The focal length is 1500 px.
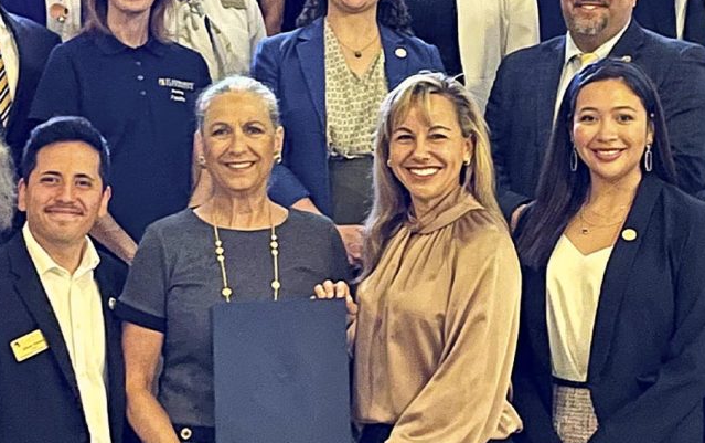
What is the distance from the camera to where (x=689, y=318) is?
2.95m

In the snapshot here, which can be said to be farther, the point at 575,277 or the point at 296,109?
the point at 296,109

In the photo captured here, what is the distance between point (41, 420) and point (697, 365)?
50.7 inches

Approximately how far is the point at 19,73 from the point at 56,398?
1.23 meters

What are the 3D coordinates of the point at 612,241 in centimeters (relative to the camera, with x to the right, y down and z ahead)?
(53, 4, 301)

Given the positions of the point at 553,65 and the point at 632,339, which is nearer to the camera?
the point at 632,339

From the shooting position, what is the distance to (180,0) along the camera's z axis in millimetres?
4167

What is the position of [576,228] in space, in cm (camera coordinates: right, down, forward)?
(46, 1, 307)

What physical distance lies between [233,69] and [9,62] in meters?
0.62

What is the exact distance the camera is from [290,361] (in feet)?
9.69

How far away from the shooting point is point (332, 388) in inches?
116

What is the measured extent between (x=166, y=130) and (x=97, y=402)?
2.85 feet

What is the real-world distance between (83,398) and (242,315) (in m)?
0.36

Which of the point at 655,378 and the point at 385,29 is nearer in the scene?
the point at 655,378

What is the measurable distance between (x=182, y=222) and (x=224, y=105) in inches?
9.9

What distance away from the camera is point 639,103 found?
300 cm

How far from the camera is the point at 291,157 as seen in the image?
364cm

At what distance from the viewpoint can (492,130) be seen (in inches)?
146

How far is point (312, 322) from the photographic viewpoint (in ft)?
9.71

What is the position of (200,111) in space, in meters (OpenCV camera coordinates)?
(-0.31, -0.23, 3.12)

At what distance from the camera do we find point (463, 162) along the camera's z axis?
3.03 m
